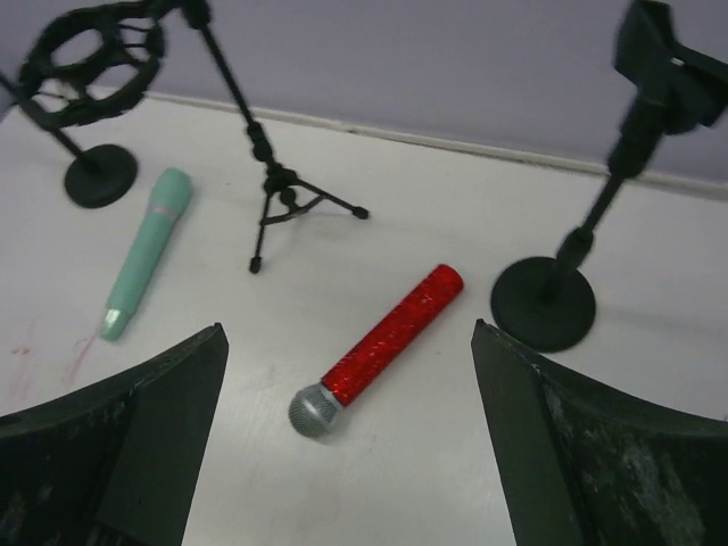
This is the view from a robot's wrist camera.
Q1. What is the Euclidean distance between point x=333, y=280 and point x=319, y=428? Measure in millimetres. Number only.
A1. 179

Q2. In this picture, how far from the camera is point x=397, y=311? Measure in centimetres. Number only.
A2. 47.5

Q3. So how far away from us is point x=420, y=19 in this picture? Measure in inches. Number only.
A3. 18.8

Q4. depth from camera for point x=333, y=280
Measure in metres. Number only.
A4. 0.537

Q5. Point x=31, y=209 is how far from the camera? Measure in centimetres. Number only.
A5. 64.9

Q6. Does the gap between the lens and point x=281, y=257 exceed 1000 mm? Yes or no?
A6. no

